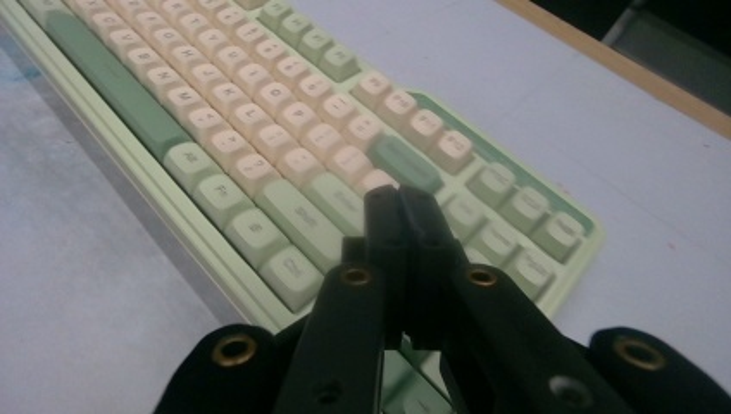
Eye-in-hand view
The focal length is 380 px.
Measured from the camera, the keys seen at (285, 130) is 19.0 cm away.
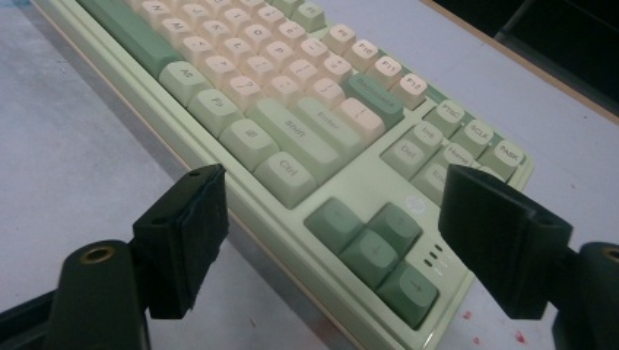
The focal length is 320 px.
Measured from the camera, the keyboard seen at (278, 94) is 16.1 cm away.
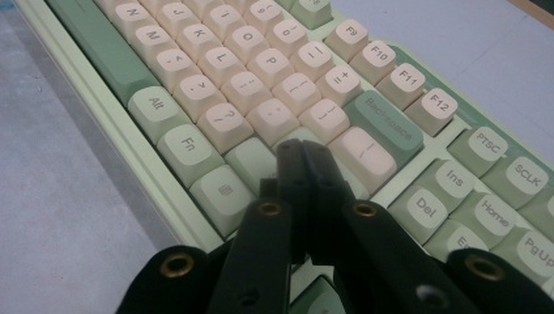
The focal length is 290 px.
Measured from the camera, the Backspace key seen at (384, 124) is 12.4 cm away.
